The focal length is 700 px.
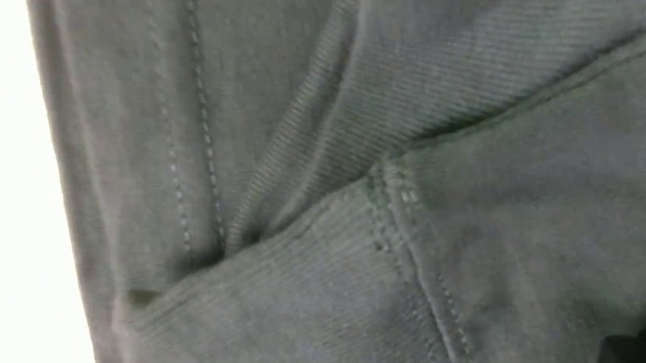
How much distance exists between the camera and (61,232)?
0.14 metres

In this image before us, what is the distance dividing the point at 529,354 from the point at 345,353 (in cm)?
3.5

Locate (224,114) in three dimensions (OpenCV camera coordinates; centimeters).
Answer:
(-1.7, -1.2, 12.6)

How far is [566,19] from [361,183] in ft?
0.14

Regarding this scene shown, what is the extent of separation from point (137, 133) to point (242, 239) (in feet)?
0.09

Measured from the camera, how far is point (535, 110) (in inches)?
4.63

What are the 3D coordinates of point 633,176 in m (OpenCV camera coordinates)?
(0.055, -0.001, 0.120)

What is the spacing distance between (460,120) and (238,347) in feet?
0.20

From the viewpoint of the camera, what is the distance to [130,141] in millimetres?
128

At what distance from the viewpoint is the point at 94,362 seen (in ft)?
0.47

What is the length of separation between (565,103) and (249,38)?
5.5cm

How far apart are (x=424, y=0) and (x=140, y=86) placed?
5.1 cm

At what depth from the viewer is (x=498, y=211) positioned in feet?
0.40

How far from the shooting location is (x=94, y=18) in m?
0.12

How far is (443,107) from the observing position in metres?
0.12

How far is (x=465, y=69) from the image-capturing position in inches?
4.59

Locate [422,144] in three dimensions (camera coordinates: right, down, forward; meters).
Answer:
(0.017, -0.007, 0.121)

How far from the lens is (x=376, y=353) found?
5.18 inches
